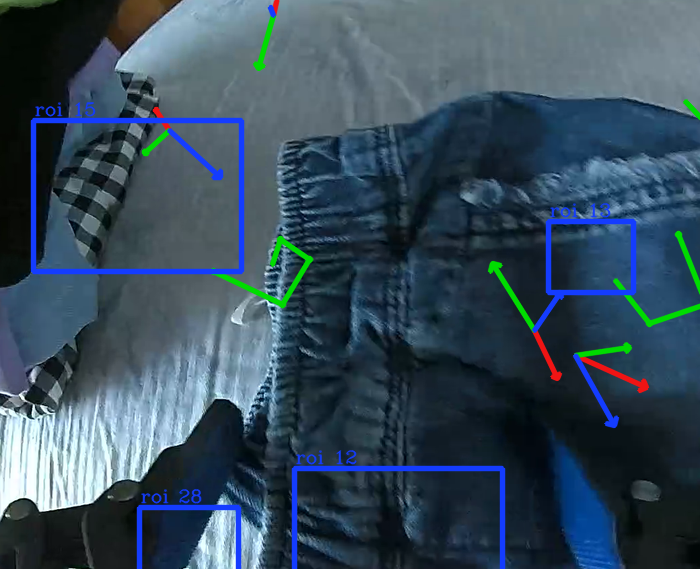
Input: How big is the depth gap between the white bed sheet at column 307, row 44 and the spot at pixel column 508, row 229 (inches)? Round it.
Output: approximately 4 inches
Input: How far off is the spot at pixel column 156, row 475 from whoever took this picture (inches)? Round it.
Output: approximately 3 inches
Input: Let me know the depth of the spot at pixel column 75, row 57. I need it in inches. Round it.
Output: approximately 6 inches
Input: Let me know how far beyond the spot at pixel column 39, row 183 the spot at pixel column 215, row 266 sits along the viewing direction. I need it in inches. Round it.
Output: approximately 2 inches
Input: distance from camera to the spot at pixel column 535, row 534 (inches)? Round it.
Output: approximately 3 inches
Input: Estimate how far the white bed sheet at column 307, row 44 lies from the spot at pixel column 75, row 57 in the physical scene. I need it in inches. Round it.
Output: approximately 5 inches
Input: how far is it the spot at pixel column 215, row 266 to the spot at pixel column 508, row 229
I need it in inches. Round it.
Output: approximately 5 inches
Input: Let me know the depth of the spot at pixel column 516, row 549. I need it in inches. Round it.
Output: approximately 3 inches
